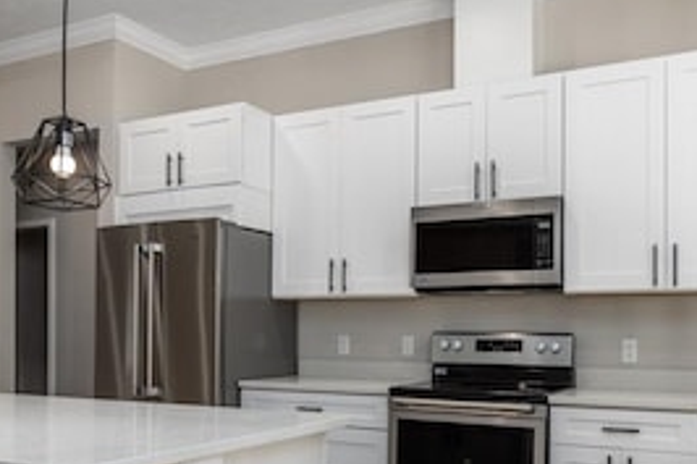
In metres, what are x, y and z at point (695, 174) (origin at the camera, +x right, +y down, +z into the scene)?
(1.50, -0.23, 3.27)

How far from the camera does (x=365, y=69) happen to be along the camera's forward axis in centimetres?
449

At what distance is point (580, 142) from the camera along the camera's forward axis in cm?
350

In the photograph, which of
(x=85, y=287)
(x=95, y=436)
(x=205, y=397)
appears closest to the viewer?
(x=95, y=436)

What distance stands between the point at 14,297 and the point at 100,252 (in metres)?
1.00

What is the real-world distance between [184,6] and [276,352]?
6.70ft

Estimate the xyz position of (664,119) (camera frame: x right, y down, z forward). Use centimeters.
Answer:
(138, -47, 335)

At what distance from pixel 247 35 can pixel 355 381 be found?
7.47 feet

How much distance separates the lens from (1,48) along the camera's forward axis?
16.5 ft

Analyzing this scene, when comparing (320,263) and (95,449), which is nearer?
(95,449)

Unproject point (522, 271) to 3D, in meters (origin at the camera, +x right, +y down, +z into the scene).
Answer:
(0.82, 0.20, 3.50)

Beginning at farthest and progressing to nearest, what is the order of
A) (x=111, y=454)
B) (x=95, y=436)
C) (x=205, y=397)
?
(x=205, y=397) > (x=95, y=436) > (x=111, y=454)

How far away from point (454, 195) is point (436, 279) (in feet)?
1.41

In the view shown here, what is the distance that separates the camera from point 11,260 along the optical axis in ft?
15.9

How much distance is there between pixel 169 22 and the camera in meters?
4.64

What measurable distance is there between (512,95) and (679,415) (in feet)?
5.46

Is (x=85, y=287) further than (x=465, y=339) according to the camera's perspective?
Yes

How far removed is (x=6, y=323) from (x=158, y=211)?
4.51 ft

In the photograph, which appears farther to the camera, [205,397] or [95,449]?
[205,397]

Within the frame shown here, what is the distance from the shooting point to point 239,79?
193 inches

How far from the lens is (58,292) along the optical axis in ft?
15.4

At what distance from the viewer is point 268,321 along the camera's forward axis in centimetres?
421

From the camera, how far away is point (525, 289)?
11.5 ft
